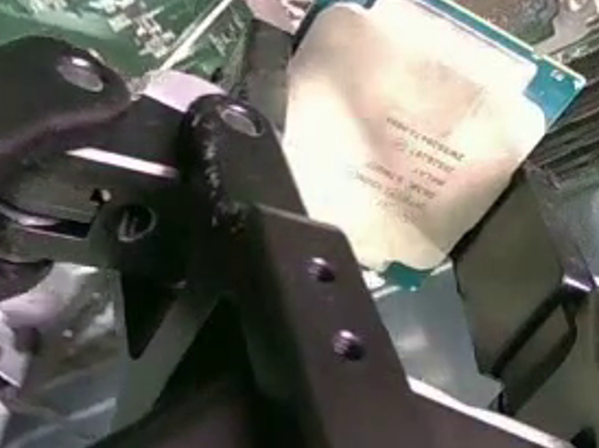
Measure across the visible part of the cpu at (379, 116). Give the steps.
Real size ~ 4.3 cm
Endpoints: (288, 63), (503, 189)
Size in pixels = sqrt((503 - 288)**2 + (189 - 63)**2) = 249 px
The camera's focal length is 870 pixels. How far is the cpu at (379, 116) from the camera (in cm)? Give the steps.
Depth = focal length * real size / size in pixels = 870 * 4.3 / 249 = 15.0 cm
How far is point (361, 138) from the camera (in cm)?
14.4
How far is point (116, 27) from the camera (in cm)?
25.8
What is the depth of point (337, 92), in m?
0.140
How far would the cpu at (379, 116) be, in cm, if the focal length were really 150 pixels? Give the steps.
Depth = focal length * real size / size in pixels = 150 * 4.3 / 249 = 2.6 cm
